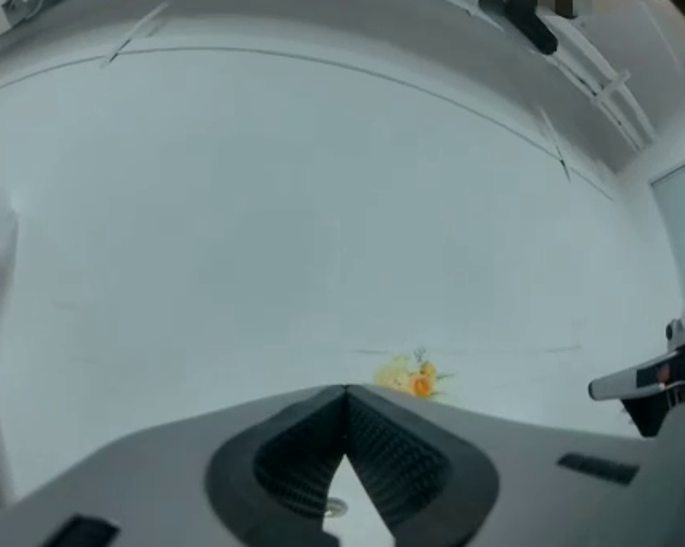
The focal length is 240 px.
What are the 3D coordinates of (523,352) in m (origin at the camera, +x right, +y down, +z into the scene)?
(0.583, 0.255, 0.656)

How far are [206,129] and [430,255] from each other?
75.0cm

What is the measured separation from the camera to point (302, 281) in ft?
1.81

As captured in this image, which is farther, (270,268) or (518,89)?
(518,89)

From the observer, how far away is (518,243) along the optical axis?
76.2cm

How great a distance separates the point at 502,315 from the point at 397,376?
1.656 ft

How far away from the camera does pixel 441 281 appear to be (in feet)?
2.11

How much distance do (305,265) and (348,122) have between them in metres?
0.51

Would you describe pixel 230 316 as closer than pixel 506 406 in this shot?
Yes

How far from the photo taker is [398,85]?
83.1cm

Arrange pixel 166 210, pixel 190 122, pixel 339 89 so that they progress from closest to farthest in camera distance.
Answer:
pixel 166 210 < pixel 190 122 < pixel 339 89

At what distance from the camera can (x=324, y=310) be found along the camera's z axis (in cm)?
54.8

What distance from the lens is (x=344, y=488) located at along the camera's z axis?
413 millimetres

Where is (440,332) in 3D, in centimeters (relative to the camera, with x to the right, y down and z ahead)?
(25.8, 15.7, 60.4)

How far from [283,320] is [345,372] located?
7.26 inches

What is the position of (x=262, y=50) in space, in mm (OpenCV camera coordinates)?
(-316, -885, 722)

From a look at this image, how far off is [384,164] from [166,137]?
0.66 metres

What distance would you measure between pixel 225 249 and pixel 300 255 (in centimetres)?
17.7

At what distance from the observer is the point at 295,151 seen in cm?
63.5

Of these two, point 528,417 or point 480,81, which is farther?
point 480,81

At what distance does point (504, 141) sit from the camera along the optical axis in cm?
91.3

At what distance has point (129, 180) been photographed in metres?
0.50

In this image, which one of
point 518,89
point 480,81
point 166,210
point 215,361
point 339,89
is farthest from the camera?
point 518,89
